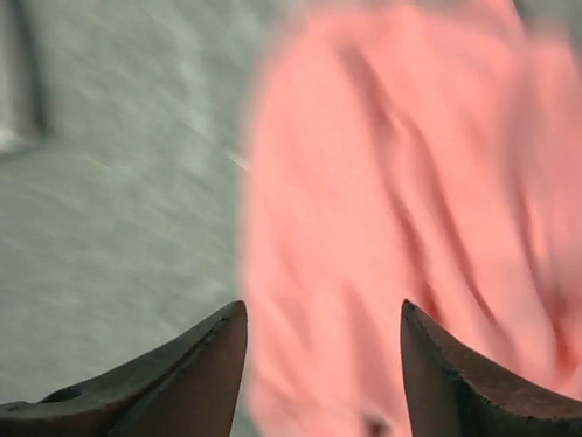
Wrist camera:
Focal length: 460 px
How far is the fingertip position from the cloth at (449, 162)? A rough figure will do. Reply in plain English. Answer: 145 mm away.
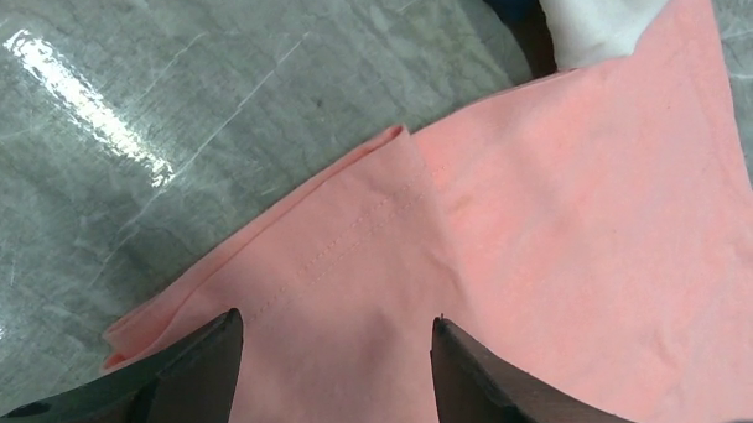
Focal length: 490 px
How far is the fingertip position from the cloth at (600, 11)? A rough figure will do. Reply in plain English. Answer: 142 mm away.
